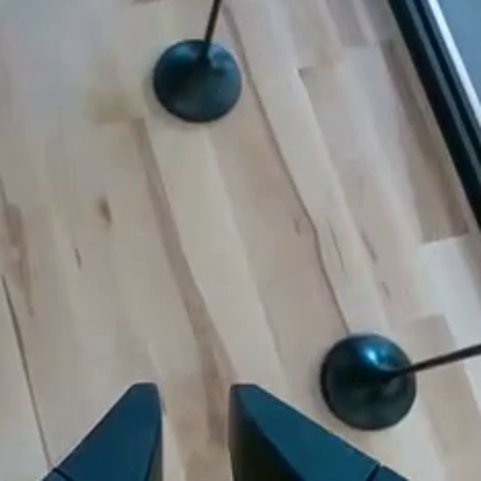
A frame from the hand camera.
- Would the dark round holder @ x=196, y=72 make it through a 200 millimeters-wide passage?
- Yes.
- Looking at this photo, what's the depth of the dark round holder @ x=196, y=72? (Unit: millimeters) Tell me briefly.
- Somewhere near 507 millimeters.
